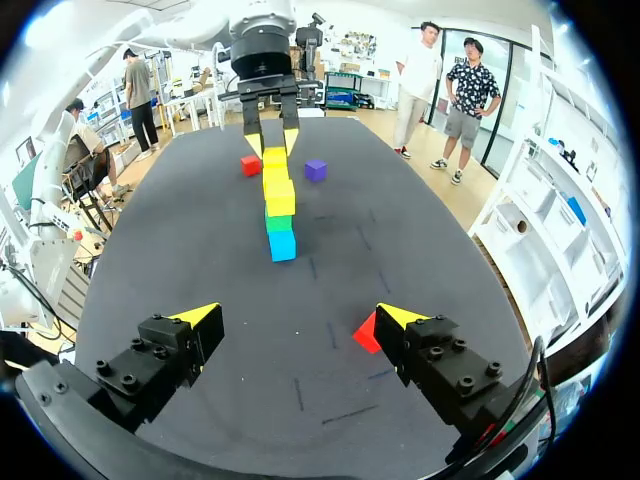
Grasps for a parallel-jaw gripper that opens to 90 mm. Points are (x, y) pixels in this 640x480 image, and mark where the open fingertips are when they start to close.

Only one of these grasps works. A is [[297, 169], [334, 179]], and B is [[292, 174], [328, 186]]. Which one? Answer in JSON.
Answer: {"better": "A", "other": "slips"}

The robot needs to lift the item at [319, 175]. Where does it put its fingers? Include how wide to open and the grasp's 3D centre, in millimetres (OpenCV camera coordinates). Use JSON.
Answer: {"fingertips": [[303, 179], [328, 168]], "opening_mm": 66, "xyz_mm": [17, -115, 396]}

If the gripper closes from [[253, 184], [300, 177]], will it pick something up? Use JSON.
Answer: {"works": true}

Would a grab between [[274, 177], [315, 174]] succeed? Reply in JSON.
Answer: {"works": false, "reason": "finger_hits_object"}

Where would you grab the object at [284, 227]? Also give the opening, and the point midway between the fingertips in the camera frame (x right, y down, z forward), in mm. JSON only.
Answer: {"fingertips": [[257, 195], [297, 191]], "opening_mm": 51, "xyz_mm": [-37, -50, 261]}

